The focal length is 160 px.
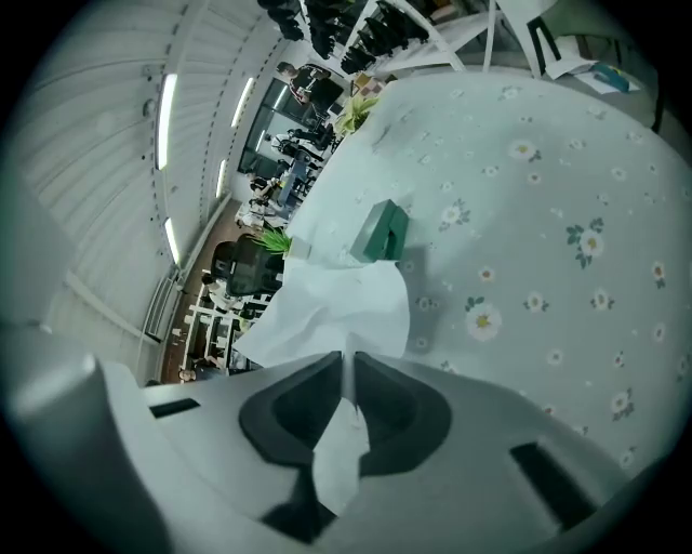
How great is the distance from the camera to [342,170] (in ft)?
1.117

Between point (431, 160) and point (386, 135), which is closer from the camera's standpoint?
point (431, 160)

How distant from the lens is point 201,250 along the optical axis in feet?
12.664

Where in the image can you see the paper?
(336, 308)

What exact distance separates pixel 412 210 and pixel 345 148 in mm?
358

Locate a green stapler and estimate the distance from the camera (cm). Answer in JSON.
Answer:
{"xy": [384, 233], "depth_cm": 13.6}

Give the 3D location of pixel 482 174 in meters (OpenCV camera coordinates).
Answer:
(0.108, -0.078, 0.096)

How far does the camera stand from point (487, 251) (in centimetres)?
8.9

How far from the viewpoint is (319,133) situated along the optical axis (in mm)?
3013

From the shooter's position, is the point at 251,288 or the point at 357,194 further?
the point at 251,288

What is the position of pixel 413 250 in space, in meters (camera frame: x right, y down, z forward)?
(0.059, -0.019, 0.139)

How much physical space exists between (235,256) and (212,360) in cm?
310.7

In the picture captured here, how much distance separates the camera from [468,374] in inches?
3.08

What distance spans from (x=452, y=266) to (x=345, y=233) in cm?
17.3

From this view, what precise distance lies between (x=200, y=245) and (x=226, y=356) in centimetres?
332.2

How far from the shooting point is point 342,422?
0.146m

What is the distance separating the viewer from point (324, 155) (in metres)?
3.903

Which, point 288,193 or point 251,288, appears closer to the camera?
point 251,288

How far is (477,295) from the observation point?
8.9cm
